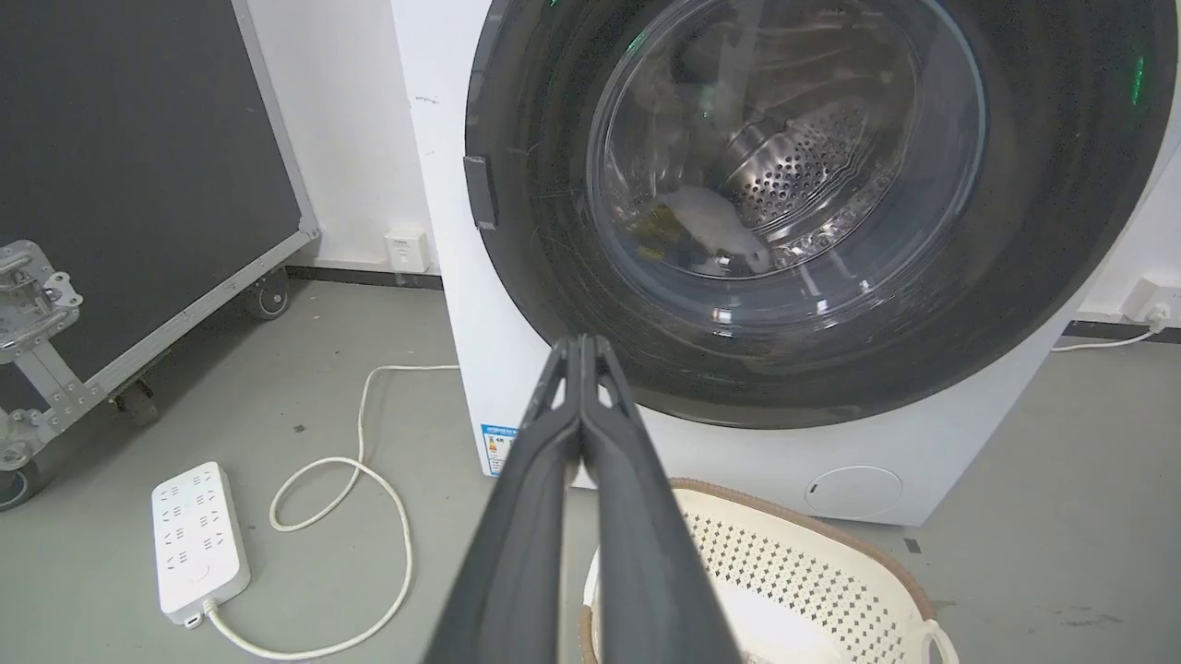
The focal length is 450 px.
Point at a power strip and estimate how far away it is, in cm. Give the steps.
Pixel: (203, 570)
Endpoints: (156, 555), (240, 535)
Apparent size = sqrt((240 - 156)^2 + (555 - 535)^2) = 86 px
Real size: about 11.1 cm
Distance = focal length * real size / apparent size = 450 * 11.1 / 86 = 58.1 cm
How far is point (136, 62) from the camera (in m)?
0.65
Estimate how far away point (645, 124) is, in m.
0.39
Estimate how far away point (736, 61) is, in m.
0.35
